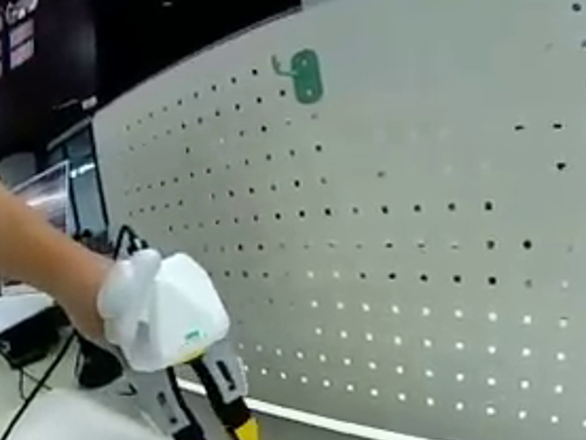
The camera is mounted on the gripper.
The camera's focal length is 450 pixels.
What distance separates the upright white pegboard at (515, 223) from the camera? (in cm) 26.7 cm
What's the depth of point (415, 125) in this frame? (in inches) 11.8 in
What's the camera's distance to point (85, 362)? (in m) 0.615 m
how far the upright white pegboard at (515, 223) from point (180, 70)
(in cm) 34.0 cm
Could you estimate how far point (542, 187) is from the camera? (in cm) 25.2 cm
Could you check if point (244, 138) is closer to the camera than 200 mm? no
